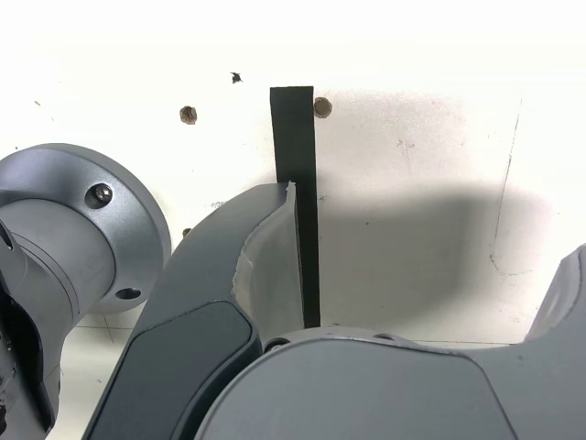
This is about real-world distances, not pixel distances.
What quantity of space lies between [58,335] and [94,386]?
0.506 ft

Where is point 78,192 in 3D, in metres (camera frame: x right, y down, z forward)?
(-0.107, -0.014, 0.179)

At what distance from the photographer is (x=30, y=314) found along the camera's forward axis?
0.135 meters

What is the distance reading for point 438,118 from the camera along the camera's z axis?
0.532ft

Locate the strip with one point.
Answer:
(298, 183)

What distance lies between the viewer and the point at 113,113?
0.176 metres

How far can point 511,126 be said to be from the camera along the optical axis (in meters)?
0.160

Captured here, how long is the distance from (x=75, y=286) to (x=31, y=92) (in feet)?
0.326

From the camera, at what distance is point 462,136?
0.164 m

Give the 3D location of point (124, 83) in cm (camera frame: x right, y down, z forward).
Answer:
(-7.9, -6.5, 16.9)

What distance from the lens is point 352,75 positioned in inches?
6.21

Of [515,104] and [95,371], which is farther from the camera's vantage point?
[95,371]

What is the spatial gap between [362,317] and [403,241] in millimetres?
57

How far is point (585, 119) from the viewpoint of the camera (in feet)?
0.512

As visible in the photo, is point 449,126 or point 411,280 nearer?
point 449,126

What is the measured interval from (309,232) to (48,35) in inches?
6.12

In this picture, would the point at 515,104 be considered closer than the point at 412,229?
Yes

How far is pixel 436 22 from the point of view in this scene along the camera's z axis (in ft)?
0.478
